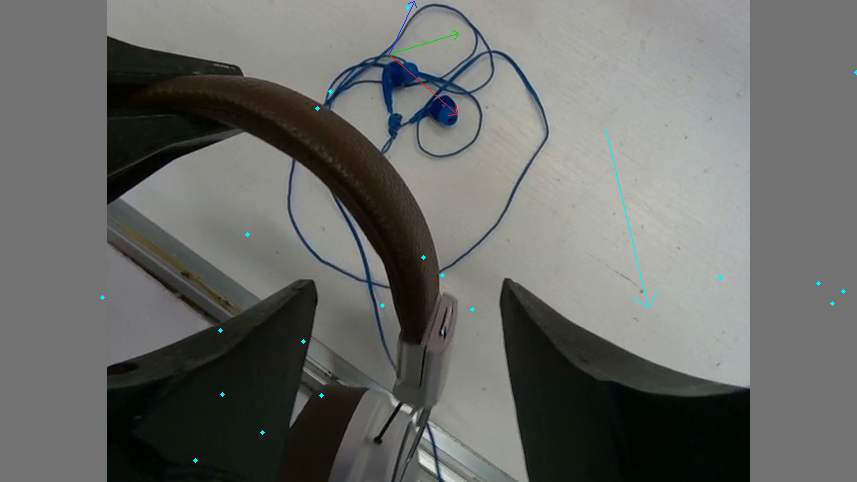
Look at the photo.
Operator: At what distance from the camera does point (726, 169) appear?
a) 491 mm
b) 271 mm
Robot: b) 271 mm
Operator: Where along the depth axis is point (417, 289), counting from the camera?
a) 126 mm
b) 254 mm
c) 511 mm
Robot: a) 126 mm
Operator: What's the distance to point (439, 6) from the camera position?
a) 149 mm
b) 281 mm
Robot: b) 281 mm
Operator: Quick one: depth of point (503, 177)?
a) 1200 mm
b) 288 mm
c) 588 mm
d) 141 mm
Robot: b) 288 mm
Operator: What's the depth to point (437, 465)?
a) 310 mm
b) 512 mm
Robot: a) 310 mm
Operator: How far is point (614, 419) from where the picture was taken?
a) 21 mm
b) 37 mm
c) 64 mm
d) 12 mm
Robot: c) 64 mm
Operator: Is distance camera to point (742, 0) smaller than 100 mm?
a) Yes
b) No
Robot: b) No
